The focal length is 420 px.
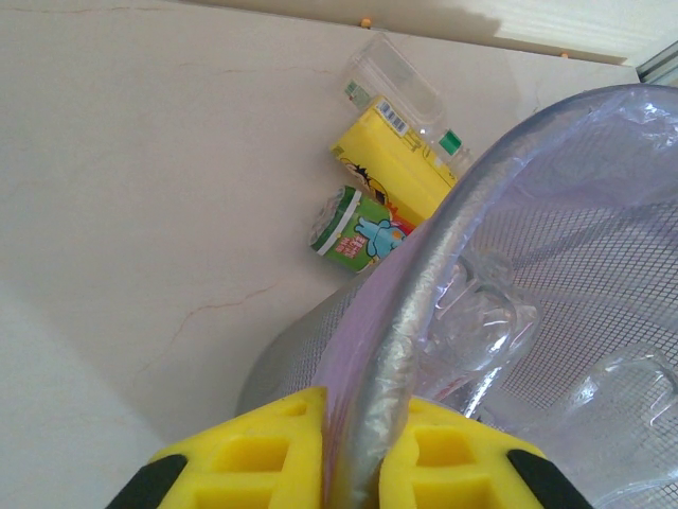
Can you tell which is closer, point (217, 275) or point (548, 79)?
point (217, 275)

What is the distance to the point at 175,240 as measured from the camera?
13.02 inches

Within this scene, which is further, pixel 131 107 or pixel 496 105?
pixel 496 105

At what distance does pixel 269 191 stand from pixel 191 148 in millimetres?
75

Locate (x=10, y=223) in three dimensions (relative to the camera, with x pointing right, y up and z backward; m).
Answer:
(-0.233, 0.022, -0.292)

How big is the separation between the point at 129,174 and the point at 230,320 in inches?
5.59

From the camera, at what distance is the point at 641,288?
20.1cm

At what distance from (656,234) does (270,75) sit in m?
0.345

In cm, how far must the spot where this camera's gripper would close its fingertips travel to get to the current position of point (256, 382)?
24.5

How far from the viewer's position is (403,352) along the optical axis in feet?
0.237

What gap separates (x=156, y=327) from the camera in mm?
309

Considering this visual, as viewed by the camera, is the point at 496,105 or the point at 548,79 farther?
the point at 548,79

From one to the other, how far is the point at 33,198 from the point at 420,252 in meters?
0.328

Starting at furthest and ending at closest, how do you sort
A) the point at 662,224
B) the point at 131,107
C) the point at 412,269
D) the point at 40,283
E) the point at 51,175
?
the point at 131,107
the point at 51,175
the point at 40,283
the point at 662,224
the point at 412,269

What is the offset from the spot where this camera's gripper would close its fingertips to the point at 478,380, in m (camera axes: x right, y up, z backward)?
(0.069, -0.030, -0.119)

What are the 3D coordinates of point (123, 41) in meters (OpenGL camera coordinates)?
(-0.188, 0.184, -0.358)

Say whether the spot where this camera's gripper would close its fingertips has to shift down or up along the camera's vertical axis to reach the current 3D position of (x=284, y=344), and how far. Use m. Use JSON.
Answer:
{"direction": "down", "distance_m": 0.036}

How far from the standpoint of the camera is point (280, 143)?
389 mm

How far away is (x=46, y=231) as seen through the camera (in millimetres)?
299

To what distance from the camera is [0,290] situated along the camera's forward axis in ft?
0.918

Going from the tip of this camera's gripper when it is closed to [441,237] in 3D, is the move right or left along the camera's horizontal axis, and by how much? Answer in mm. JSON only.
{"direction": "right", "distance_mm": 18}

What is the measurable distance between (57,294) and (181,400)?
115 millimetres

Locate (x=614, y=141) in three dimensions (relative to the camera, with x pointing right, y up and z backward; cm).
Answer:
(9.3, 3.8, -14.0)

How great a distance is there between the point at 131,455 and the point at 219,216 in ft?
0.611

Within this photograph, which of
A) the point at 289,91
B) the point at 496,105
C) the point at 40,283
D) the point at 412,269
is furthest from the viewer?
the point at 496,105

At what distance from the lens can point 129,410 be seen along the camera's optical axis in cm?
28.9

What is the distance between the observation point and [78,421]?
276 mm
